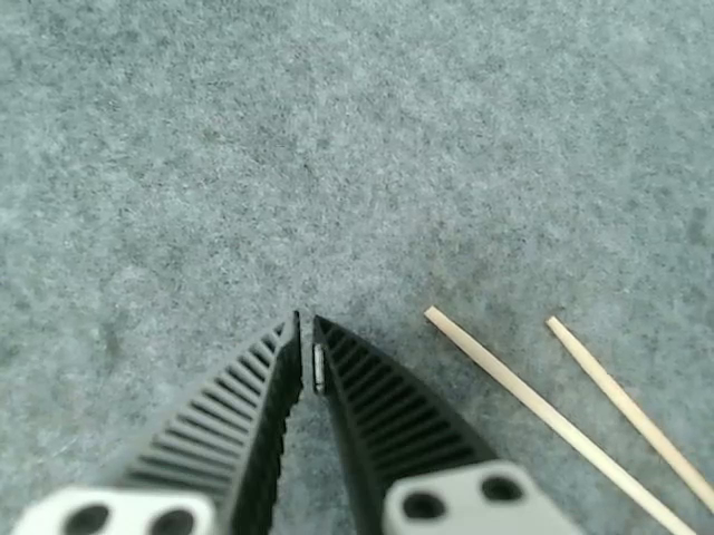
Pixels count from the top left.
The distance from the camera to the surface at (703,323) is 0.197 m.
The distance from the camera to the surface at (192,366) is 0.149 m.
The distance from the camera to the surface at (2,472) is 0.133 m.
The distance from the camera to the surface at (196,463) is 0.083 m.
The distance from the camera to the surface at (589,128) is 0.205 m.
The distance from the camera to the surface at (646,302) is 0.193 m.
